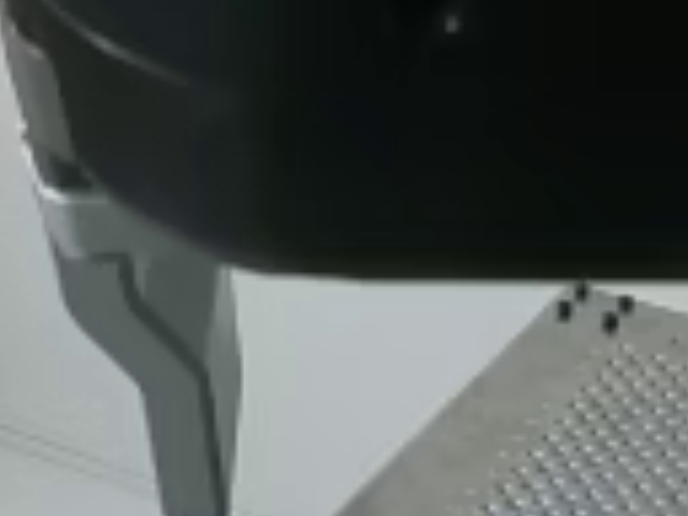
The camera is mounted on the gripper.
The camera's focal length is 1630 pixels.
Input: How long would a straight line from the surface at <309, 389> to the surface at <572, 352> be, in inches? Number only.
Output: 34.0
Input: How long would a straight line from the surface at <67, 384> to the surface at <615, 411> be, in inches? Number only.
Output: 46.7
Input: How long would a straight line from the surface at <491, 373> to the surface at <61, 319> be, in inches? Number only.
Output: 43.4
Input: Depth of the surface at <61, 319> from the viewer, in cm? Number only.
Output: 194.9
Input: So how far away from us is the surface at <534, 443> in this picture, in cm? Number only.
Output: 86.3
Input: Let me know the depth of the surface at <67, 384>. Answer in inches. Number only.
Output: 77.9
